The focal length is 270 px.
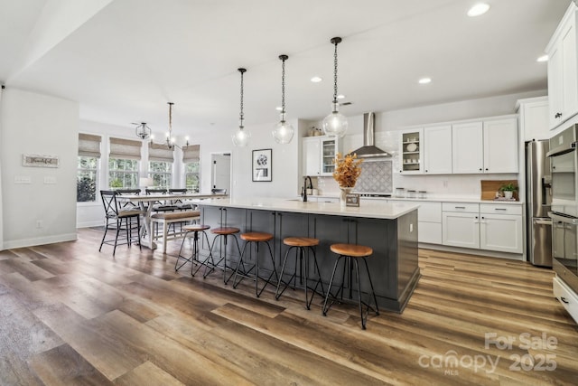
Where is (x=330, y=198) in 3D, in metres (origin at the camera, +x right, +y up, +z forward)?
(0.86, -0.11, 5.72)

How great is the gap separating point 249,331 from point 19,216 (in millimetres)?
5158

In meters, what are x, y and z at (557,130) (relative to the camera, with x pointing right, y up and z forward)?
(2.59, 0.60, 2.63)

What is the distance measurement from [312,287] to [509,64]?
3734 mm

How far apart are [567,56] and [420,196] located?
3138 millimetres

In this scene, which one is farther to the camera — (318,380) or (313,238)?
(313,238)

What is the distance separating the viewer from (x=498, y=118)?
4.38 meters

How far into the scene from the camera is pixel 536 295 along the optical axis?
9.20ft

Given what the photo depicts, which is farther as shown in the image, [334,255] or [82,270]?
[82,270]

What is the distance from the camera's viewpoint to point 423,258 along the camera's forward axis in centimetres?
415

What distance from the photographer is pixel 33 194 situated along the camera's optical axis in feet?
16.0

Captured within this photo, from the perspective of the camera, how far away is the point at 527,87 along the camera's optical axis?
4.23 metres

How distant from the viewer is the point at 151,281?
124 inches

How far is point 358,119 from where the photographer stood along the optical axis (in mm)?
5953

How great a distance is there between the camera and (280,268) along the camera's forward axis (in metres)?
3.12

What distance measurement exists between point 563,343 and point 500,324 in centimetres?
36

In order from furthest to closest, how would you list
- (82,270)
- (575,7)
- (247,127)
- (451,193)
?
(247,127)
(451,193)
(82,270)
(575,7)

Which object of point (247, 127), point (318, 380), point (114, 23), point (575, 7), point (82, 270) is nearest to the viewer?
point (318, 380)

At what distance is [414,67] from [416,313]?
2976mm

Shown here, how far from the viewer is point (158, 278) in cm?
325

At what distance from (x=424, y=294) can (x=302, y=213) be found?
1504 millimetres

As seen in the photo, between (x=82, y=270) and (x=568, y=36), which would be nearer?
(x=568, y=36)

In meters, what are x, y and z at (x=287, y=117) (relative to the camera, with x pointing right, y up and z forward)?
(-0.03, 1.73, 6.27)
